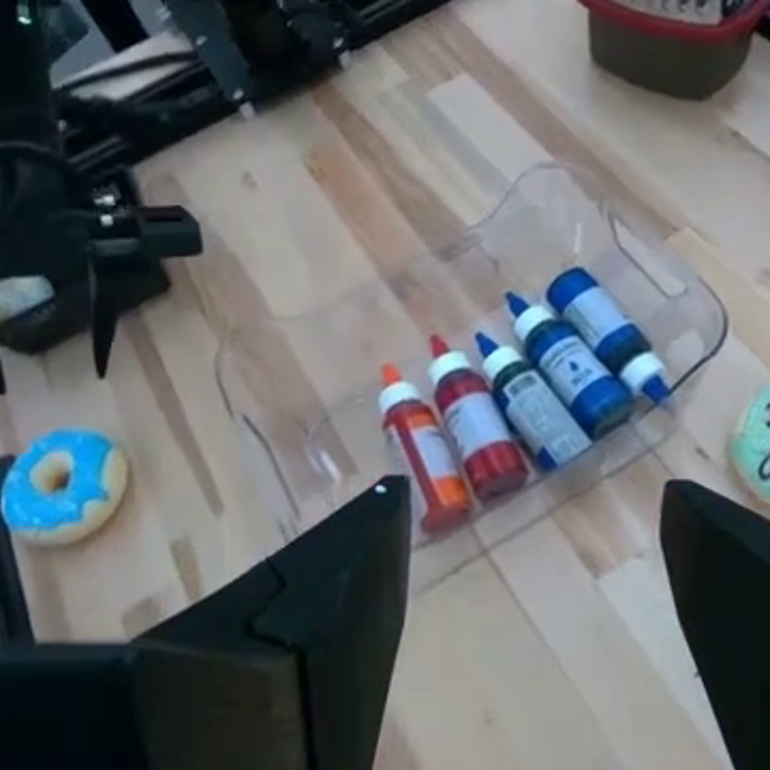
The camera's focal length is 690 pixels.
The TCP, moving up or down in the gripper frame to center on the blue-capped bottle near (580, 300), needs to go 2.1 inches down.
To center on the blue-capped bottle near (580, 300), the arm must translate right.
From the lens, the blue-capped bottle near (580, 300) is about 18.3 inches away.
